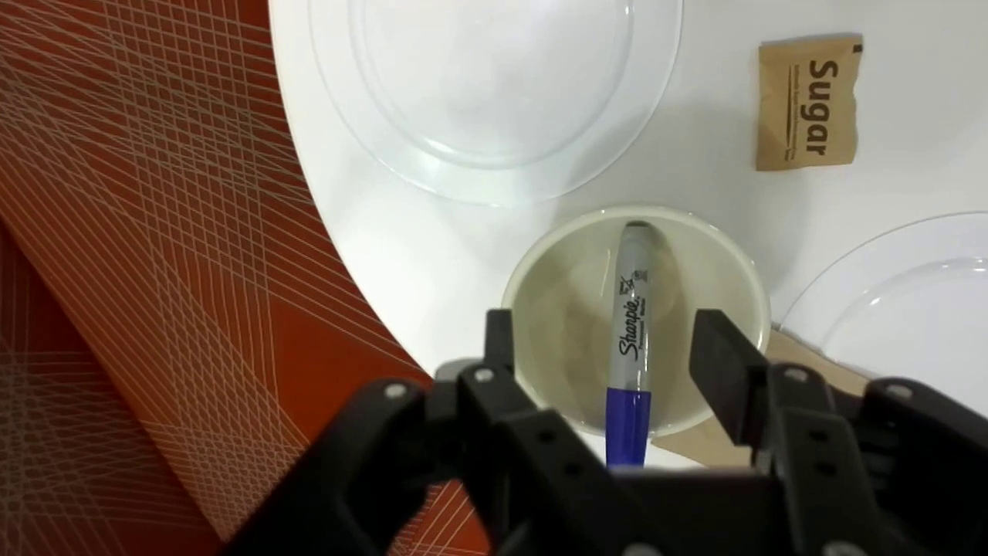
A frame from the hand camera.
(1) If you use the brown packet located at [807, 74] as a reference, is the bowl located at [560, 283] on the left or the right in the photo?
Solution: Left
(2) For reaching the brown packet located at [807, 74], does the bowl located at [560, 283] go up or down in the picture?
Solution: Up
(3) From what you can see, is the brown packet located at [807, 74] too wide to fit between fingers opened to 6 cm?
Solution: No
